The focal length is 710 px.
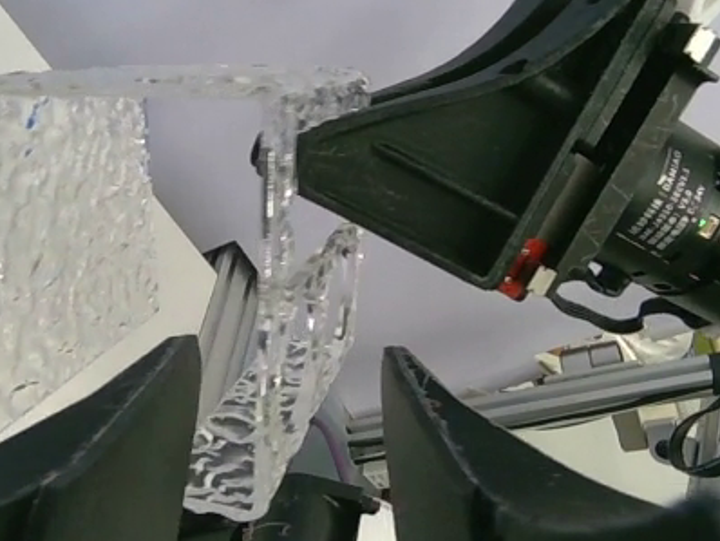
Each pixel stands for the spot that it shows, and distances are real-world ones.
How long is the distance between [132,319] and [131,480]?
6.94 inches

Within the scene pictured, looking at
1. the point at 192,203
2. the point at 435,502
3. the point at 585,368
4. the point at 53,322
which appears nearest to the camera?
the point at 435,502

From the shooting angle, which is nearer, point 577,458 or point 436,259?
point 436,259

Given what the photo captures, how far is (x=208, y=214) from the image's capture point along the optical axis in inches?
25.91

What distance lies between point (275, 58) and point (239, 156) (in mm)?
101

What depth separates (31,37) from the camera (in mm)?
537

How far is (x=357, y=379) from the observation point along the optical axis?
2.678ft

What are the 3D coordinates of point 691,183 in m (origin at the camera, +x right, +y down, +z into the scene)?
(0.106, -0.028, 0.234)

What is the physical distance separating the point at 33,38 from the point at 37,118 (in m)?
0.396

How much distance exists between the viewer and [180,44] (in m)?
0.543

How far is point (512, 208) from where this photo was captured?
22.0 centimetres

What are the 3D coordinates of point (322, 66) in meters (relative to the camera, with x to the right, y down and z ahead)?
(-0.029, -0.158, 0.551)

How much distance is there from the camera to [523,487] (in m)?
0.076

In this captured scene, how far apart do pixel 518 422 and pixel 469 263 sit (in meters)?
0.611

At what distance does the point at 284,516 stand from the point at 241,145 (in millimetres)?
314

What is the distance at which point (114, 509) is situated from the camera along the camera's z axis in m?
0.090

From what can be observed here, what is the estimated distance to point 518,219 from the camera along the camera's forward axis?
22.0 centimetres

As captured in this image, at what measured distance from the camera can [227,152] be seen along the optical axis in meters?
0.612

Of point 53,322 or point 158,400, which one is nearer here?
point 158,400

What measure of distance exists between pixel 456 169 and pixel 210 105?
0.408m

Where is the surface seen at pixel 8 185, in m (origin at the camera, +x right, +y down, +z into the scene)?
(-0.097, -0.023, 0.189)

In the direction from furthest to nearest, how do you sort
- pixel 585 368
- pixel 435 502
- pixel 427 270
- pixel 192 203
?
pixel 585 368 > pixel 427 270 > pixel 192 203 > pixel 435 502
